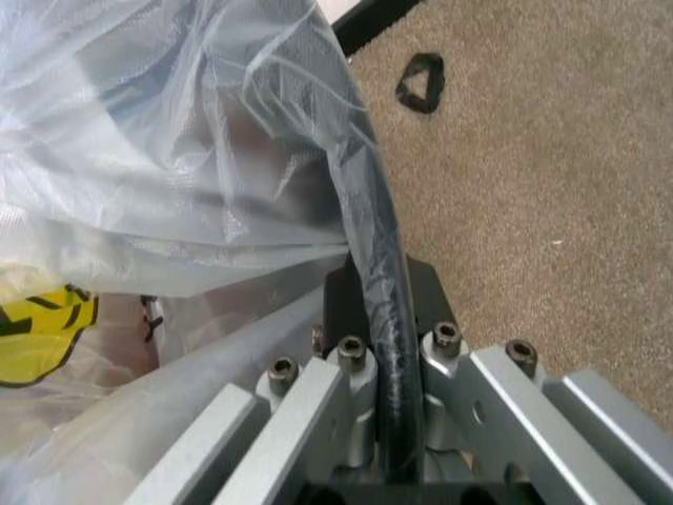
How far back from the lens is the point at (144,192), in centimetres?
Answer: About 12.0 cm from the camera.
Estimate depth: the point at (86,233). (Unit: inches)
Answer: Around 5.1 in.
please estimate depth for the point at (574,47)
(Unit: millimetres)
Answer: 369 mm.
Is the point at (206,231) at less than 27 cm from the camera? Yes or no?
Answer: Yes.
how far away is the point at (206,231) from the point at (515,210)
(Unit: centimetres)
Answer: ~34.8 cm
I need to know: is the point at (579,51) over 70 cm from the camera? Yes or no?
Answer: No.
